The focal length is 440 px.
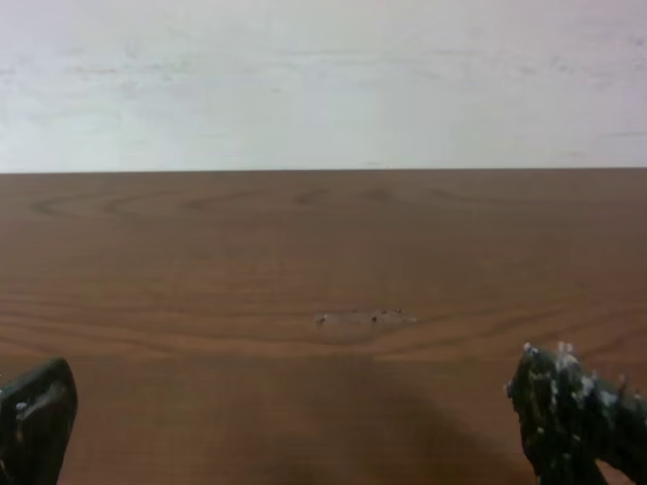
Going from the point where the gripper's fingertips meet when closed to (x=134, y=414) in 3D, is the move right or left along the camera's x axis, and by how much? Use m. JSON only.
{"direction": "left", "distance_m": 0.114}

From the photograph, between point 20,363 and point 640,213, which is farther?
point 640,213

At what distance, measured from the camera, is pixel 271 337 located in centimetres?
33.5

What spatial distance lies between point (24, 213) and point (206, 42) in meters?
0.30

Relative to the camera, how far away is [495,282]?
401 millimetres

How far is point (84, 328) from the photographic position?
337 millimetres

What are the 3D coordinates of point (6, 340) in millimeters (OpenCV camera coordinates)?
(-251, 78, 322)

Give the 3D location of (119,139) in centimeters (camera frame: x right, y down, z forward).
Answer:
(-28.2, -14.2, 57.7)

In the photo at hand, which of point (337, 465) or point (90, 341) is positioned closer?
point (337, 465)

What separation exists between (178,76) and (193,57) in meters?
0.03

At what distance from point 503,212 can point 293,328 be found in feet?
0.98

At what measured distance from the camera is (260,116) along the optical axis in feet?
1.87

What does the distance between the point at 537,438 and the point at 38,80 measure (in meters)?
0.66

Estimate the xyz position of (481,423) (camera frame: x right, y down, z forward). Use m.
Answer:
(0.097, 0.112, 0.279)

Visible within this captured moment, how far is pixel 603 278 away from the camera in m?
0.41

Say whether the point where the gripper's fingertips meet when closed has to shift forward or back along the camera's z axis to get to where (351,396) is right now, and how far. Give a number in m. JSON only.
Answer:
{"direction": "forward", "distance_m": 0.198}

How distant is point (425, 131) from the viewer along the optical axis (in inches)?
23.26

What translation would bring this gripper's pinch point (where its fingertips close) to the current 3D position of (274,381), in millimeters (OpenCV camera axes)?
(-25, 62, 206)

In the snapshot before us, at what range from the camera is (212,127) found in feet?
1.89

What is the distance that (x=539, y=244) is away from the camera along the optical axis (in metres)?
0.46

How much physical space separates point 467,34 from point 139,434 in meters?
0.54

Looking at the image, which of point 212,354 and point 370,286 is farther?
point 370,286

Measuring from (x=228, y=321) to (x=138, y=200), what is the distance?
0.26 m

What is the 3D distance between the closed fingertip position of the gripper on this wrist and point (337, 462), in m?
0.18

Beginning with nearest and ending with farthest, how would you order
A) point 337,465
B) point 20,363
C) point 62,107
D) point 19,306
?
1. point 337,465
2. point 20,363
3. point 19,306
4. point 62,107

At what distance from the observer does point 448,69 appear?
553 mm

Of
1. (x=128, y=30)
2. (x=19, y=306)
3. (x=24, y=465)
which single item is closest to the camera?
(x=24, y=465)
